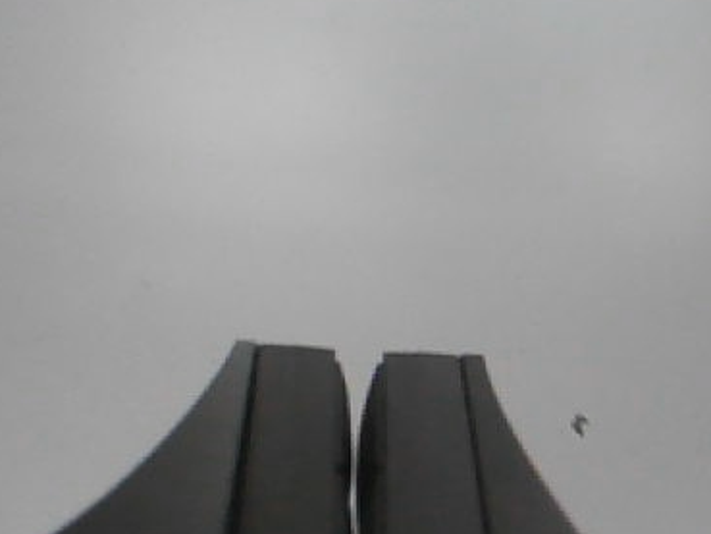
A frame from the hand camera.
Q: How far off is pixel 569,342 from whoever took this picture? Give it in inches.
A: 45.5 inches
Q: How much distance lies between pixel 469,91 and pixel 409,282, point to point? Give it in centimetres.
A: 40.0 centimetres
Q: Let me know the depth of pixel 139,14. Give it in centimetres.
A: 147.0 centimetres
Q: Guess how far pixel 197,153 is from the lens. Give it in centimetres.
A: 130.4 centimetres
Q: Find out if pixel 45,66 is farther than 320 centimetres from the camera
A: no
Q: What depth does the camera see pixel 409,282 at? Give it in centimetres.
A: 117.9 centimetres
